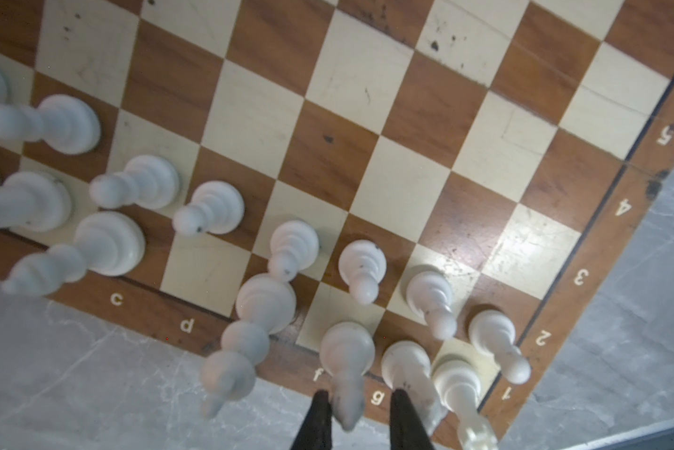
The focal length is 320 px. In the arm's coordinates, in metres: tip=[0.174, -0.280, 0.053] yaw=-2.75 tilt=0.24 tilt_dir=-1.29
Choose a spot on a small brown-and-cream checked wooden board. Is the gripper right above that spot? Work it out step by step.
Small brown-and-cream checked wooden board: pixel (409, 97)
Spot straight below the gripper: (356, 355)
Gap right in the image: about 0.017 m
Gap up in the image: about 0.085 m
Image right, in the arm's axes = (cos(yaw), sin(yaw)) = (cos(-2.75), sin(-2.75)) = (-0.924, -0.382)
Image up, in the arm's axes = (-sin(yaw), cos(yaw)) = (0.382, -0.924)
Move = gap right * image right + gap up * image up = 0.017 * (-0.924, -0.382) + 0.085 * (0.382, -0.924) = (0.017, -0.085) m
Goal = tip + move = (0.174, -0.280) + (0.017, -0.085) = (0.191, -0.365) m
Length of the move = sqrt(0.017^2 + (-0.085)^2) = 0.087 m
Lined up (within 0.02 m)? 0.087 >= 0.02, so no
